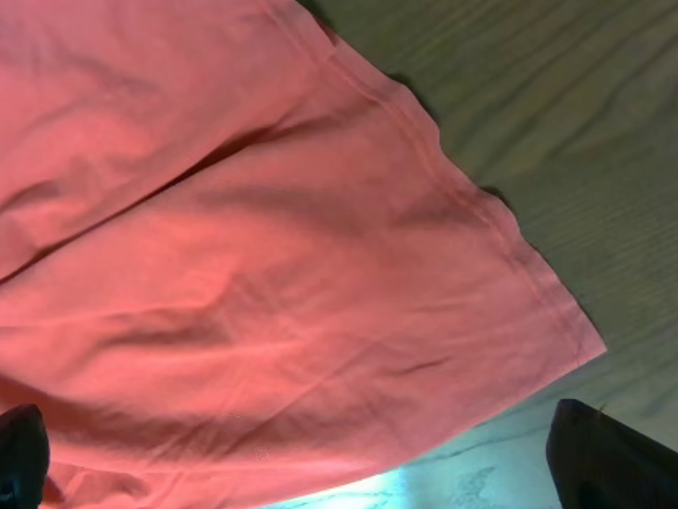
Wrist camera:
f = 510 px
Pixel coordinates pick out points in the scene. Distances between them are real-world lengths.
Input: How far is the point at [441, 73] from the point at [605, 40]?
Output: 94 millimetres.
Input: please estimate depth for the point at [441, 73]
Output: 315 millimetres.
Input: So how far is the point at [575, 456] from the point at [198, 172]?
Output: 287 millimetres.
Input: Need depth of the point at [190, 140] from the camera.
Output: 325 millimetres.
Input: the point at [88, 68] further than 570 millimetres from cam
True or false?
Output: False.
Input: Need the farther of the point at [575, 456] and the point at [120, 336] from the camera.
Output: The point at [120, 336].
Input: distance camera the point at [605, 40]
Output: 309 millimetres.
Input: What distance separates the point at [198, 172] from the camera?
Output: 329 millimetres.
